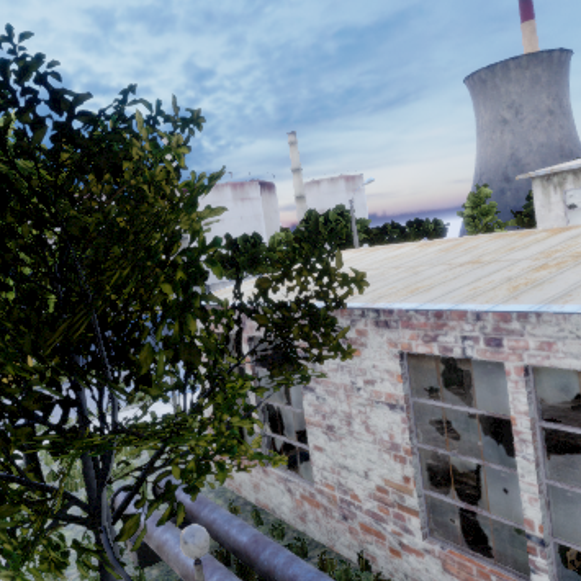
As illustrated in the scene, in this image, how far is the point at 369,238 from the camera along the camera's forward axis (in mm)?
63320

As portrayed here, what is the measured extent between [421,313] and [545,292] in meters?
1.64

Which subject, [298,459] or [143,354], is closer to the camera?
[143,354]

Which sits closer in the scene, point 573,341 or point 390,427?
point 573,341

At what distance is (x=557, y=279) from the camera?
27.0ft

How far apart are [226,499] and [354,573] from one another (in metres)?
4.25

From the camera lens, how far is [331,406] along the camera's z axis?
34.0 feet

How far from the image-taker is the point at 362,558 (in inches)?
408

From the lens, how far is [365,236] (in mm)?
60533

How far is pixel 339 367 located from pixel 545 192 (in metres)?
23.7

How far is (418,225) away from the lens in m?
69.5

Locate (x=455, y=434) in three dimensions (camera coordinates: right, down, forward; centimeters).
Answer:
(460, 415, 1635)

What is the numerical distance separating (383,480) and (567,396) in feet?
36.7

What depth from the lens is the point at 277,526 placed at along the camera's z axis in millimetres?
12062

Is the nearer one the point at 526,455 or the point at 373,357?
the point at 526,455

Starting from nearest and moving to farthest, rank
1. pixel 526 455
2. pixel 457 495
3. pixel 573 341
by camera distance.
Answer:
pixel 573 341 → pixel 526 455 → pixel 457 495

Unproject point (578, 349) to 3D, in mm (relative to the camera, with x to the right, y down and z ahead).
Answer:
(3305, 682, 6867)

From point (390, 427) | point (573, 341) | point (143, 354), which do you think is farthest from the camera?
point (390, 427)

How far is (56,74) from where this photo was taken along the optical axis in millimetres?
4855

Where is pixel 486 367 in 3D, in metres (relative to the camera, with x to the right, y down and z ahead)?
(3.78, 1.51, 11.29)

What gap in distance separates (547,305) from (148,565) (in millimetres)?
8999

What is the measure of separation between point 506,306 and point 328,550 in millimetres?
6581

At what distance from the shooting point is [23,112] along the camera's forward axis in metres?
2.98
